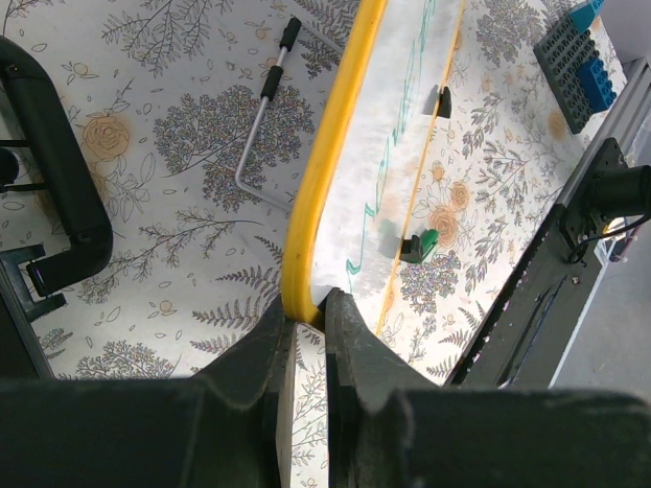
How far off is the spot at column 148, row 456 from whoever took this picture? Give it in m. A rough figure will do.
0.03 m
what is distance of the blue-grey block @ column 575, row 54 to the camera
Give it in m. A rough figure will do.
0.60 m
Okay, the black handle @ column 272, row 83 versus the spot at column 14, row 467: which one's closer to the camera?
the spot at column 14, row 467
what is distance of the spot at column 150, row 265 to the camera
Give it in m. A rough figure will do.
0.29 m
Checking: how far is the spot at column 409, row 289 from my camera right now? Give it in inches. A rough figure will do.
16 in
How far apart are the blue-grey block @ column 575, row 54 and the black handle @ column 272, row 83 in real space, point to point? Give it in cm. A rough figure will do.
47 cm
